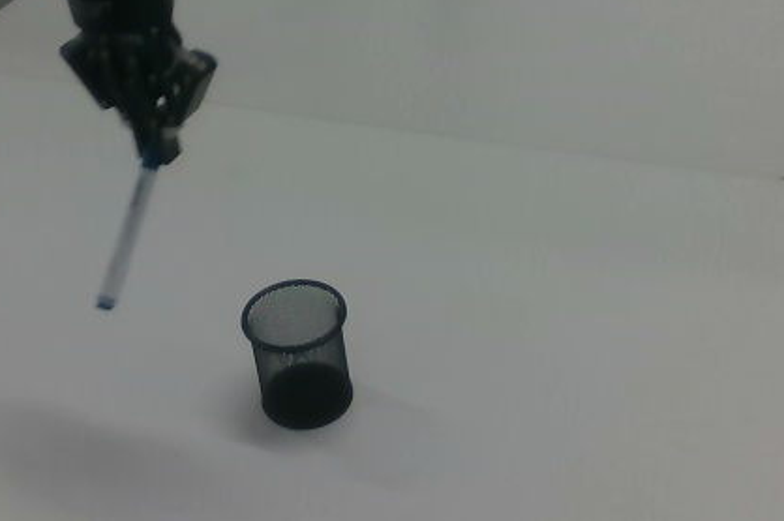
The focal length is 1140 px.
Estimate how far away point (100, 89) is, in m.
0.870
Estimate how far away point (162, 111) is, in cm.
85.1
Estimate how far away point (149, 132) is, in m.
0.888
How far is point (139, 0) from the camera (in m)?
0.783
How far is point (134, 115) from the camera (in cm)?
87.0
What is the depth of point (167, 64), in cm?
82.0
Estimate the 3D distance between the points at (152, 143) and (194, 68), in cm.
10.9
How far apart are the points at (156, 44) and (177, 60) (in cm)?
2.0
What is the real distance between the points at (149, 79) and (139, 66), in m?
0.015
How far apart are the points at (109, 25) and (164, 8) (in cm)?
4.1
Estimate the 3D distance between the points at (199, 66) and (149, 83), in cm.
4.5
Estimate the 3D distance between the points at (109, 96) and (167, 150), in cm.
6.1
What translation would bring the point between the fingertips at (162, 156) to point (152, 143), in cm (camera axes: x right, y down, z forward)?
-0.7, -1.0, -0.1
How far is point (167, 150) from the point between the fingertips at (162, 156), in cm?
2.0
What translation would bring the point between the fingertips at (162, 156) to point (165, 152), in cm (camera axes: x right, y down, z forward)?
0.5, -0.3, -1.9
